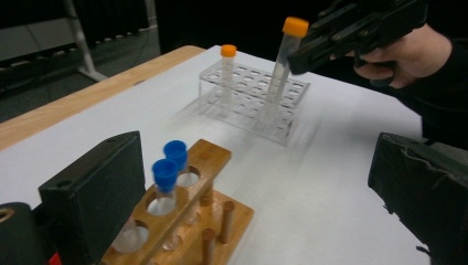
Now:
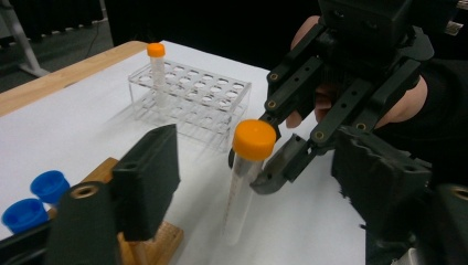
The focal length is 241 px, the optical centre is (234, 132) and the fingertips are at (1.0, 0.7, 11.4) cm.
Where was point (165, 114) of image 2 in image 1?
[227, 109]
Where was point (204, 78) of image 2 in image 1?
[266, 78]
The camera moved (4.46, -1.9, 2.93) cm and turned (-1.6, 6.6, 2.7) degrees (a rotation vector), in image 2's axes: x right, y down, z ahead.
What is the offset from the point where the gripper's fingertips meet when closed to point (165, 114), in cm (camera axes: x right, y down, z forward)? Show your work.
Match in image 1: (227, 109)
Lens distortion: small
With the camera's turn undone = (227, 109) rotated by (1.6, -6.6, -2.7) degrees = (198, 103)
Shift in x = 198 − 165 = 33 px
Pixels from centre = 198 − 234 = -36 px
Depth = (focal length × move right − pixels from centre × move ahead) ÷ shift = (241 × 4.46 − (-36) × 2.93) ÷ 33 = (1074.86 − (-105.48)) ÷ 33 = 1180.34 ÷ 33 = 35.8 cm
Right of the camera = (x − centre x) × depth ÷ focal length = (165 − 234) × 35.8 ÷ 241 = -10.2 cm
Down from the camera = (y − centre y) × depth ÷ focal length = (114 − 132) × 35.8 ÷ 241 = -2.7 cm
From the fingertips = (right, down, depth) − fingertips = (-10.2, -2.7, 35.8) − (1.0, 0.7, 11.4) = (-11.2, -3.4, 24.4) cm
If I closed now, would that point be between the fingertips? no
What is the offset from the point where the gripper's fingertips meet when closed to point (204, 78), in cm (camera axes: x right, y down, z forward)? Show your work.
Match in image 1: (266, 78)
Lens distortion: small
With the camera's turn undone = (266, 78) rotated by (1.6, -6.6, -2.7) degrees = (235, 71)
Shift in x = 235 − 204 = 31 px
Pixels from centre = 235 − 234 = 1 px
Depth = (focal length × move right − pixels from centre × move ahead) ÷ shift = (241 × 4.46 − 1 × 2.93) ÷ 31 = (1074.86 − 2.93) ÷ 31 = 1071.93 ÷ 31 = 34.6 cm
Right of the camera = (x − centre x) × depth ÷ focal length = (204 − 234) × 34.6 ÷ 241 = -4.3 cm
Down from the camera = (y − centre y) × depth ÷ focal length = (78 − 132) × 34.6 ÷ 241 = -7.8 cm
From the fingertips = (right, down, depth) − fingertips = (-4.3, -7.8, 34.6) − (1.0, 0.7, 11.4) = (-5.3, -8.5, 23.2) cm
If I closed now, would that point be between the fingertips? no
